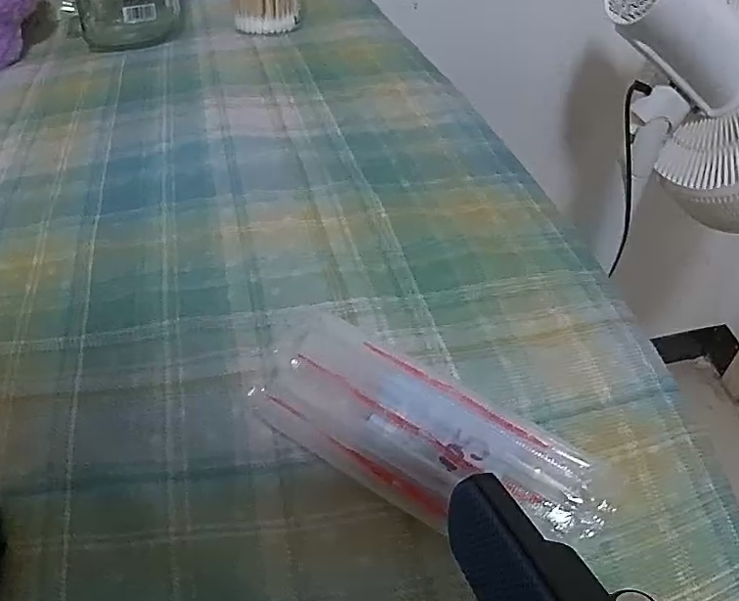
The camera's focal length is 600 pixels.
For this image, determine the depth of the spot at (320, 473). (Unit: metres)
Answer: That's 0.164 metres.
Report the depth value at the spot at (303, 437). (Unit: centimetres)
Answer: Somewhere near 17.2 centimetres.
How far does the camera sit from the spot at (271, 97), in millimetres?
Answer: Roughly 333 millimetres.
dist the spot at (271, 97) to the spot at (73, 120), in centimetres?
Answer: 11.8 centimetres or so.
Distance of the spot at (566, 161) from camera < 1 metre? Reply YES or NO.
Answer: YES.
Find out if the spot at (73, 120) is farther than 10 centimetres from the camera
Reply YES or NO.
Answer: YES.
